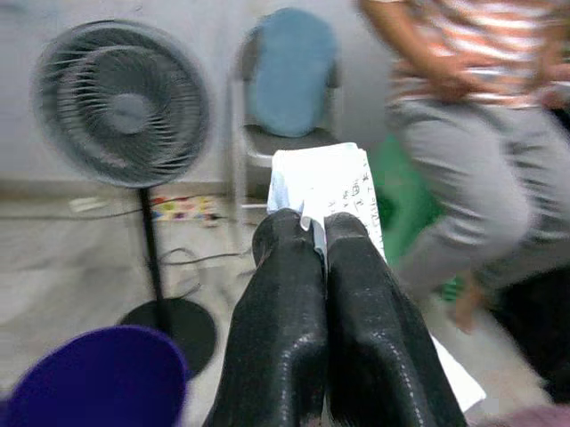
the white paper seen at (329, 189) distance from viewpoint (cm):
11.8
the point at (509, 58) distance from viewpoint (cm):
80.9
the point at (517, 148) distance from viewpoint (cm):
78.4
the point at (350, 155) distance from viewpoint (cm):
12.5
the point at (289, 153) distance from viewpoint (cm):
12.1
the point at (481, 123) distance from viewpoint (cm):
77.0
